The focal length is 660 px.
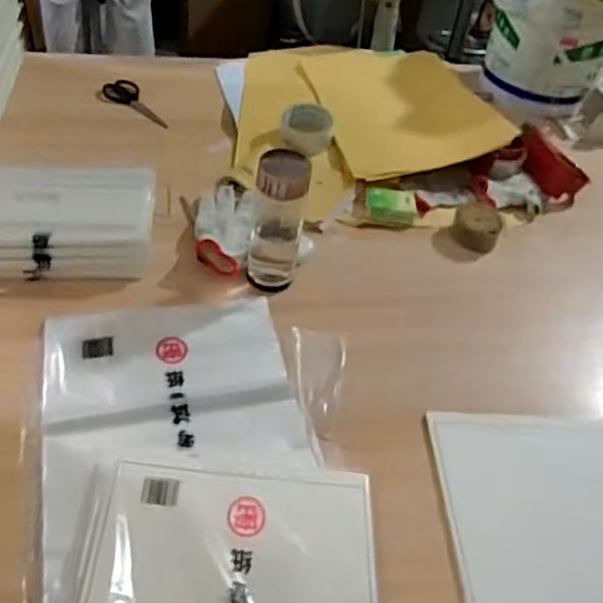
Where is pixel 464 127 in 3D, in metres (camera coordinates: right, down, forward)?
(0.275, -0.295, 1.119)

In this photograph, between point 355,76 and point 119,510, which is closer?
point 119,510

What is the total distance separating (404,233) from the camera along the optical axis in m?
1.011

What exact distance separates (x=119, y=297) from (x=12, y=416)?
0.208m

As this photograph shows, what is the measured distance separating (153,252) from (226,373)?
231 millimetres

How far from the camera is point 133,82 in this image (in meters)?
1.214

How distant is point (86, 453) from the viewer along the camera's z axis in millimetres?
700

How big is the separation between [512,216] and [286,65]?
1.766 ft

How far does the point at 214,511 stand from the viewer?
666 mm

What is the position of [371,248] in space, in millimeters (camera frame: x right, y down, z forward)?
(102, -78, 979)

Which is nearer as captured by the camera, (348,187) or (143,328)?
(143,328)

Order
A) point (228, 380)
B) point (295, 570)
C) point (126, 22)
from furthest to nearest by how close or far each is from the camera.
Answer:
point (126, 22), point (228, 380), point (295, 570)

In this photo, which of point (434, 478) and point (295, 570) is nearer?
point (295, 570)

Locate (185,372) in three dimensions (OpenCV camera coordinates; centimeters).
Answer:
(-13.9, 8.3, 79.1)

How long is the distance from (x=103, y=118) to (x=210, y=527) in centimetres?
76.7

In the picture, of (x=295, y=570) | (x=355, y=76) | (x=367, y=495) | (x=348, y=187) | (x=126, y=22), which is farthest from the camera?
(x=126, y=22)

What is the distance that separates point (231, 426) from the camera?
74.7cm

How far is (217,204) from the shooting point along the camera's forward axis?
39.30 inches

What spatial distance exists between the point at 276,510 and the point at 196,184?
0.545 m

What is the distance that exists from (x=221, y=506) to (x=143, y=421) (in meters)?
0.134

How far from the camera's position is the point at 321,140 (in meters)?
1.106

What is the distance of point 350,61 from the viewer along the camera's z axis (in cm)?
129.8

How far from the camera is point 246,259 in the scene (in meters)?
0.896
